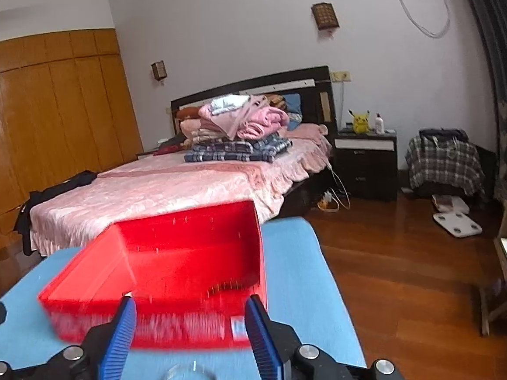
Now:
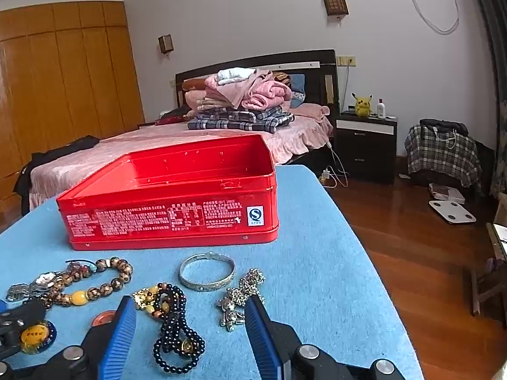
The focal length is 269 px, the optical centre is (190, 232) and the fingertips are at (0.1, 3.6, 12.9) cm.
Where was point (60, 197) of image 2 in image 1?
[42, 295]
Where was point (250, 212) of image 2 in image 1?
[233, 321]
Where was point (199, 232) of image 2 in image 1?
[183, 338]
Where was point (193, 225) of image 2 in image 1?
[176, 335]
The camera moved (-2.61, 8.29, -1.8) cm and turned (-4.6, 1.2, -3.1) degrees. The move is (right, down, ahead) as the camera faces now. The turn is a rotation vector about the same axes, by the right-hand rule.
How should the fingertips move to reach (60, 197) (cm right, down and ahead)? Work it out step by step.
In image 1: (42, 295)
Lens distortion: too large to triangulate
Estimated depth ~ 29.9 cm
Right of the camera ~ -15.7 cm
Down from the camera ~ -4.3 cm
Offset = (right, down, depth) - fingertips = (-15.7, -4.3, 29.9) - (0.1, 3.6, 12.9) = (-15.8, -7.9, 17.0) cm
If I closed now, would that point be between the fingertips? no
